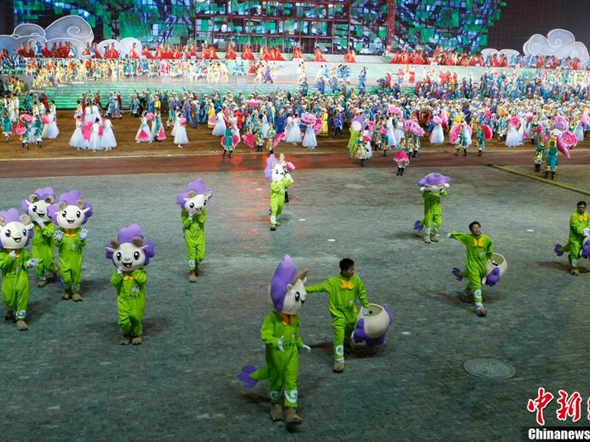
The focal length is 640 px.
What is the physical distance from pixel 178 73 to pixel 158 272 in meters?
37.3

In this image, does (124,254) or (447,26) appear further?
(447,26)

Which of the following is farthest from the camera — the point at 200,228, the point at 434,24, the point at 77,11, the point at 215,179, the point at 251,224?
the point at 434,24

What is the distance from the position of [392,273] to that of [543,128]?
1384 cm

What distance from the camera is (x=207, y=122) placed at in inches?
1368

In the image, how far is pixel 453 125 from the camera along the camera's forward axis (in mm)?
27169

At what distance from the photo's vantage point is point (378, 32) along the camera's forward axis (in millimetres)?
73581

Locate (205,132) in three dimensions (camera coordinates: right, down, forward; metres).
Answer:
(-4.51, -4.46, 32.18)

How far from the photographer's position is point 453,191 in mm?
18853

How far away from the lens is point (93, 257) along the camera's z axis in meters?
12.1

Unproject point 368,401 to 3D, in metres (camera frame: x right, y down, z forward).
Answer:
(0.81, 2.00, 7.03)

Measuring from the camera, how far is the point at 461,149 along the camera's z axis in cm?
2911

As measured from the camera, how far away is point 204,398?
7.04 metres

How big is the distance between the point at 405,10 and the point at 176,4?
26.5 metres

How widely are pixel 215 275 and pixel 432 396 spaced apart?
5052mm

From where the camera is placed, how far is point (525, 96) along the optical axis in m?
42.6

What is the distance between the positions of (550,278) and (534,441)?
555 cm

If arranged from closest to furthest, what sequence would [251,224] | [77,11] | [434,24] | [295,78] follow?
[251,224] → [295,78] → [77,11] → [434,24]

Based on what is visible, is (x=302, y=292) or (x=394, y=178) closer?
(x=302, y=292)

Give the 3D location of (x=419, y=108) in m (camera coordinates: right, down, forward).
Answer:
(6.99, -6.34, 35.95)

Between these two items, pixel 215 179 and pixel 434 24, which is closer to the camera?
pixel 215 179

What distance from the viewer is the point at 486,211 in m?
16.3

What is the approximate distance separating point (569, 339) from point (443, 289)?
2.35 meters
